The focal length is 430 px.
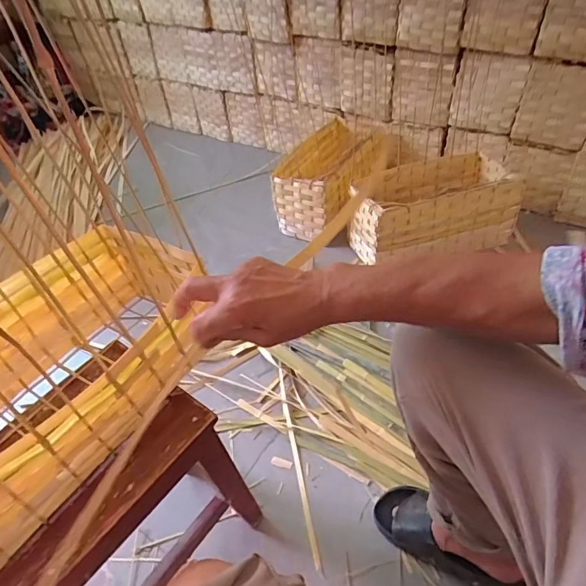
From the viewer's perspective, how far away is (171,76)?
1.991m

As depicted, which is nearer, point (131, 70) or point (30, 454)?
point (30, 454)

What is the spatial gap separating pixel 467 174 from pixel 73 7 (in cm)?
213.4

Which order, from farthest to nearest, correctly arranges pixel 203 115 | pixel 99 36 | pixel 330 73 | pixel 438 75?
1. pixel 99 36
2. pixel 203 115
3. pixel 330 73
4. pixel 438 75

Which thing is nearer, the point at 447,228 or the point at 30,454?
the point at 30,454

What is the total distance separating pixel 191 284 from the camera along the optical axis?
1.278ft

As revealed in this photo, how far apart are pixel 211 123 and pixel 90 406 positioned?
1760mm

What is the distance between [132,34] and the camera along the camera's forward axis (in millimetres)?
1990

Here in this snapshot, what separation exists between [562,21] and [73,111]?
2132 millimetres

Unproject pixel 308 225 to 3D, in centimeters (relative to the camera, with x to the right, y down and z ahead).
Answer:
(4.7, -20.3, 129.1)

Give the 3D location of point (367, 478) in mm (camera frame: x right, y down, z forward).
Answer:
(141, 352, 813)

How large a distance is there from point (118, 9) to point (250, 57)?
31.74 inches

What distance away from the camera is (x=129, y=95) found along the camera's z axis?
7.127 feet

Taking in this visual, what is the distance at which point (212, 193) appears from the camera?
5.120 ft

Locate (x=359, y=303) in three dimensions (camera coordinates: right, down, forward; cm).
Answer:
(5.8, 0.9, 37.4)

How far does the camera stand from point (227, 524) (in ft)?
2.579

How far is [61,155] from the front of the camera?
2424 mm

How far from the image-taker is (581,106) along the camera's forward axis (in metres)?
1.060

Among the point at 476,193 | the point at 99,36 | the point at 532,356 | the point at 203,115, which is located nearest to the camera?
the point at 532,356

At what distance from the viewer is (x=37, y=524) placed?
1.452 feet

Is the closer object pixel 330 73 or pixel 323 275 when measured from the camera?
pixel 323 275

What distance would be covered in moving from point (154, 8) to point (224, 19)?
0.422m

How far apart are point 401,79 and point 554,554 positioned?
1.273 m
